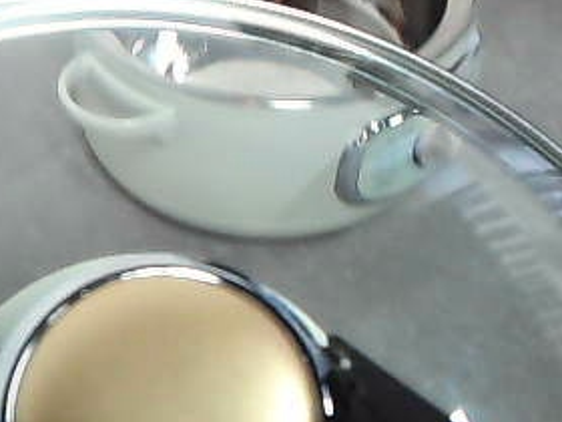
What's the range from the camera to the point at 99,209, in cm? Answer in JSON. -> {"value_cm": 54.8}
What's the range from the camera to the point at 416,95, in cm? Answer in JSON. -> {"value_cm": 20.2}
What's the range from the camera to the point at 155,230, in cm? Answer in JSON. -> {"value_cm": 54.6}
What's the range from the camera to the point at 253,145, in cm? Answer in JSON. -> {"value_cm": 47.7}
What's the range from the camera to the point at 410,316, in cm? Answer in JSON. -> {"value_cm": 51.9}
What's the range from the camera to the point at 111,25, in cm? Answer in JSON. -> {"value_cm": 20.6}
